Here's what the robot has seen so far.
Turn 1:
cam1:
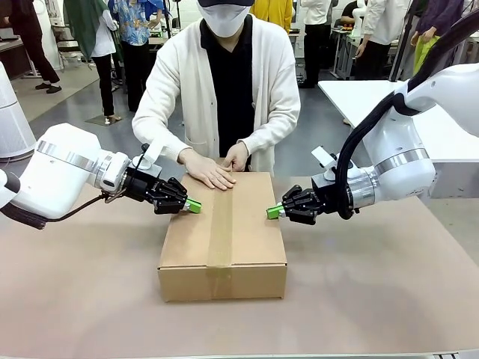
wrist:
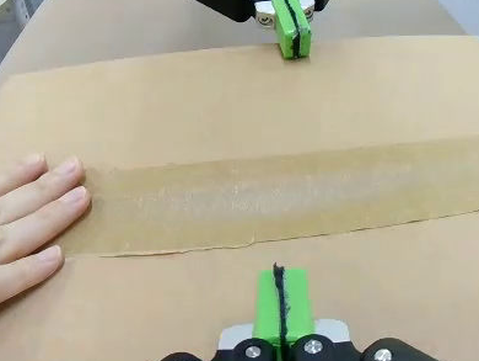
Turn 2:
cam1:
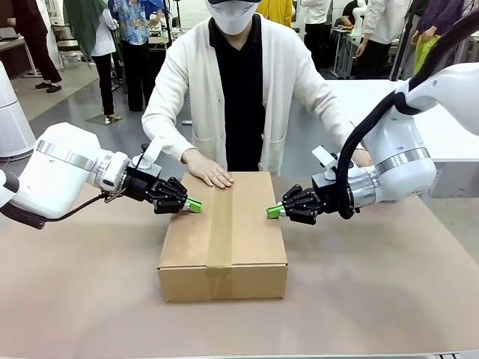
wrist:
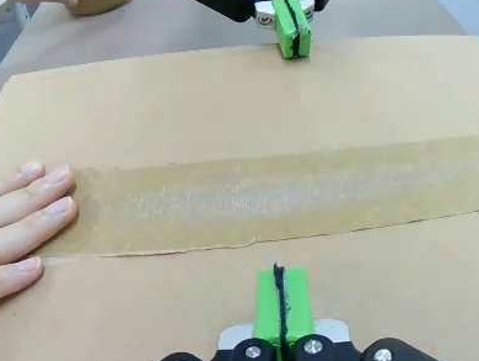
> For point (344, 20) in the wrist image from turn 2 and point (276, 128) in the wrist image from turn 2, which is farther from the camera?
Point (344, 20) in the wrist image from turn 2
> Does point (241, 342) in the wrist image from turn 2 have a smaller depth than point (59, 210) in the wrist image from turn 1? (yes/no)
Yes
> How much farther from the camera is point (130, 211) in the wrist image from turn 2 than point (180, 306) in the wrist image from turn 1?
3.0 cm
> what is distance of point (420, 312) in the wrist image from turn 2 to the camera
14.3 cm
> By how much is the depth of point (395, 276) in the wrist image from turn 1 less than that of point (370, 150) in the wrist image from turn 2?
5.7 cm
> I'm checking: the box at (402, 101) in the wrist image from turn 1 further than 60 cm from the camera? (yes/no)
No
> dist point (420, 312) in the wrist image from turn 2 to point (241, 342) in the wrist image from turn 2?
7.2 cm
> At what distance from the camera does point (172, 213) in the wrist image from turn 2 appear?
18.0 cm
